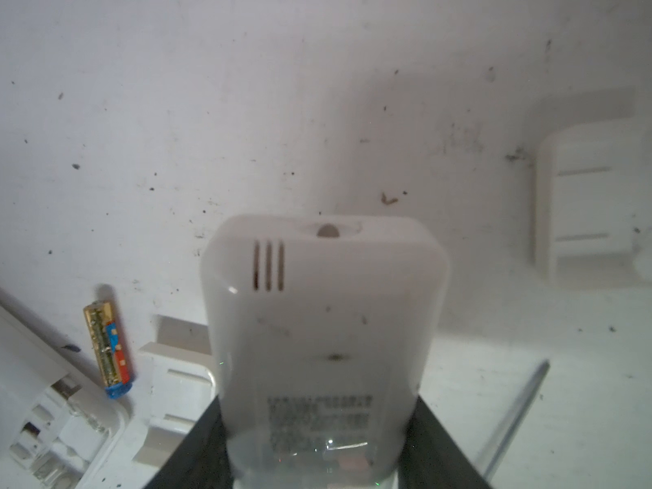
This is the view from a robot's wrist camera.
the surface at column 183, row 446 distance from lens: 67 millimeters
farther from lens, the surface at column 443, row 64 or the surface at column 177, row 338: the surface at column 177, row 338
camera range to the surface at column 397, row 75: 103 millimeters
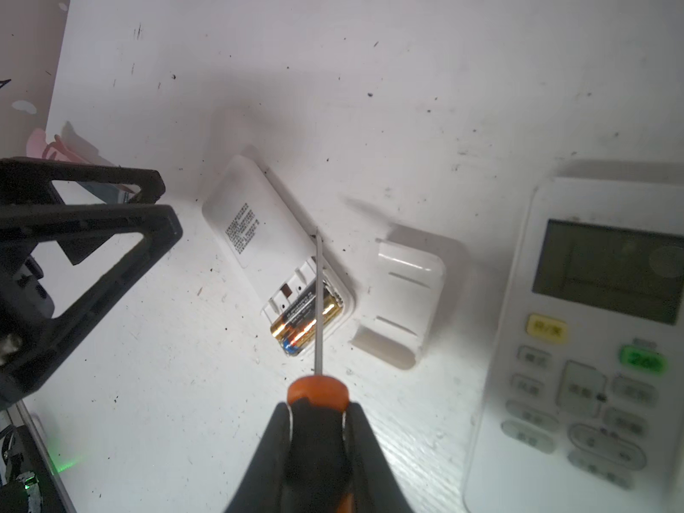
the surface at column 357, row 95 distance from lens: 168 millimeters
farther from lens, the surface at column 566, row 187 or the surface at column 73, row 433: the surface at column 73, row 433
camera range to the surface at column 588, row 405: 107 millimeters
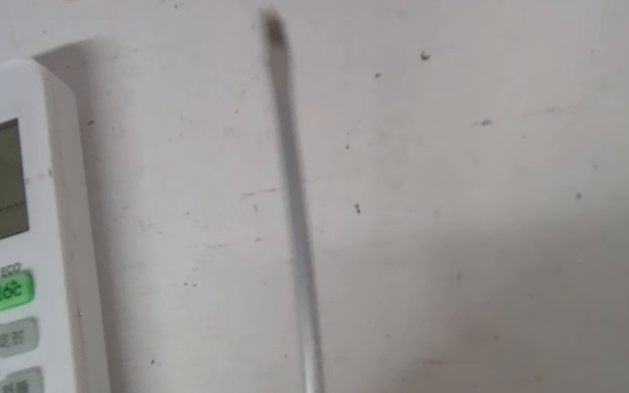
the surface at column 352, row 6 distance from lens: 132 millimeters
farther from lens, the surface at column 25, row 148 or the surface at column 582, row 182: the surface at column 25, row 148
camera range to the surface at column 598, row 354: 96 millimeters
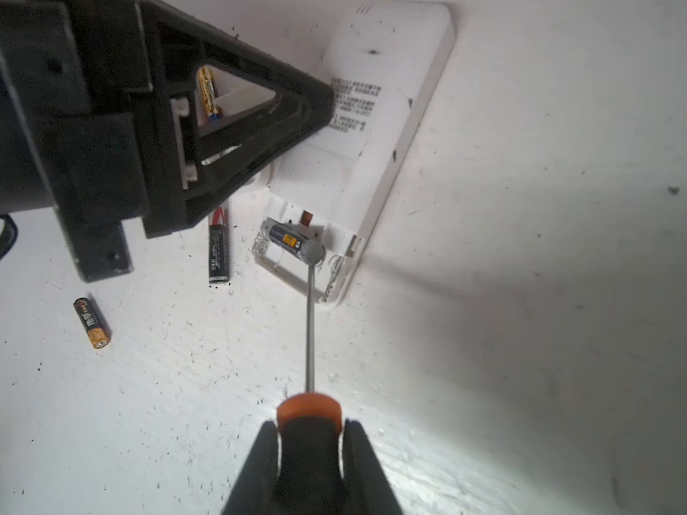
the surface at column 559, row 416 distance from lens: 121 millimeters
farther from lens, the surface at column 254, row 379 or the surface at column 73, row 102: the surface at column 254, row 379
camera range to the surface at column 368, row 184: 138 millimeters
